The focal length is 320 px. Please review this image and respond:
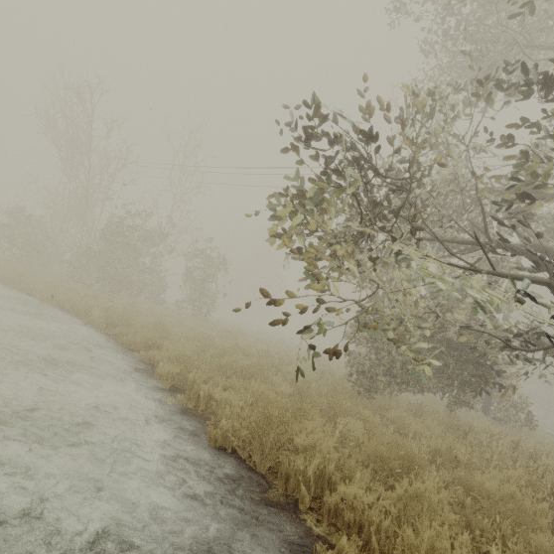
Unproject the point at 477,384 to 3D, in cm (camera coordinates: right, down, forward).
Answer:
(515, 277, 807)

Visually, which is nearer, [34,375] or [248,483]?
[248,483]

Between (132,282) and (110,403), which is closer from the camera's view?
(110,403)

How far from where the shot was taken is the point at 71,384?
17.4 ft

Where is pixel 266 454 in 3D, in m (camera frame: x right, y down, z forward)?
(-0.13, 2.20, 3.95)

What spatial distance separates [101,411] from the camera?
4584 mm

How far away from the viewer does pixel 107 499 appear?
288 centimetres

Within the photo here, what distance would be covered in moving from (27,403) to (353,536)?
4320mm

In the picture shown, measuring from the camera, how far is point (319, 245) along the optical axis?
389 centimetres

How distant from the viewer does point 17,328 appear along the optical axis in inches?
307

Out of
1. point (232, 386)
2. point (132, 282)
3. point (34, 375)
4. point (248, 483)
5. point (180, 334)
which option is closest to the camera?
point (248, 483)

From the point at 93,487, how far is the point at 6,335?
233 inches

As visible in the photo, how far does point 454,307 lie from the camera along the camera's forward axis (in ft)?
29.3

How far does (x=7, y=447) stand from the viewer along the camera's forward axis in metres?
3.30

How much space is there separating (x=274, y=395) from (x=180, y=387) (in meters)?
2.15

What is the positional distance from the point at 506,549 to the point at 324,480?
6.13 ft

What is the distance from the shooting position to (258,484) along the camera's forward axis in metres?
3.64

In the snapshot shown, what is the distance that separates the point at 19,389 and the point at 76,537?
3.20 m

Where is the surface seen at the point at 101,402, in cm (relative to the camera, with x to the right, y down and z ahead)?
(-266, 191, 487)

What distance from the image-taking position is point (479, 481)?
4.40m

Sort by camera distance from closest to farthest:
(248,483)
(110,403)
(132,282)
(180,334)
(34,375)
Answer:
(248,483)
(110,403)
(34,375)
(180,334)
(132,282)

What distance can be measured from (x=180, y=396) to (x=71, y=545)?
319 centimetres

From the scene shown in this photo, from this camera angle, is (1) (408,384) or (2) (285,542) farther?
(1) (408,384)
